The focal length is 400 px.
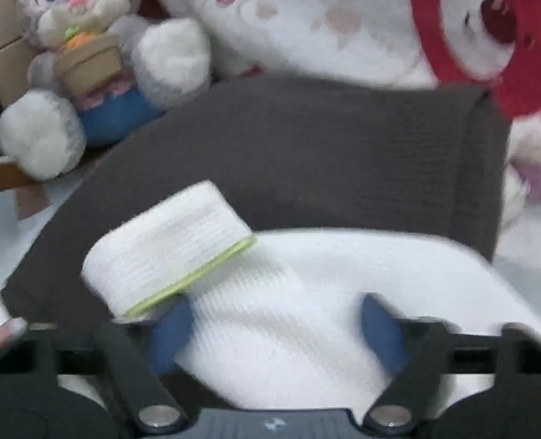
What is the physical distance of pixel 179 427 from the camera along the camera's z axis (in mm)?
62

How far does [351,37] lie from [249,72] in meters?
0.148

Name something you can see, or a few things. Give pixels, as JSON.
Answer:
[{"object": "dark folded garment", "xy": [319, 147]}]

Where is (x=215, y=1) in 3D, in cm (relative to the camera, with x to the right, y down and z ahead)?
(-7.9, -31.1, 50.8)

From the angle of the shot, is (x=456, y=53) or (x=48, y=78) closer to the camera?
(x=456, y=53)

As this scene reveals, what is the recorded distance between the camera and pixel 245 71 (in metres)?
0.520

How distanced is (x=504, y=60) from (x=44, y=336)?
16.98 inches

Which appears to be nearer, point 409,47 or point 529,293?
point 529,293

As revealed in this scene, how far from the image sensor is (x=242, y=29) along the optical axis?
1.648 ft

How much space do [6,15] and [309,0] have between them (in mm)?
495

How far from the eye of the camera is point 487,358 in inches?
3.45

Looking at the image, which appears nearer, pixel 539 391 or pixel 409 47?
pixel 539 391

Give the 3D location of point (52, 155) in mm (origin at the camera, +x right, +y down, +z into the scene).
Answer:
(-265, -79, 432)

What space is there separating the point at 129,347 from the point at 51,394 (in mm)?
27

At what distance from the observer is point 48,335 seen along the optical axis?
0.299ft

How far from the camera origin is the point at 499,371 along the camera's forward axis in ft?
0.238

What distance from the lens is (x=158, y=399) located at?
69 mm

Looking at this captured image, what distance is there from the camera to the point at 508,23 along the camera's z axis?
0.309 metres
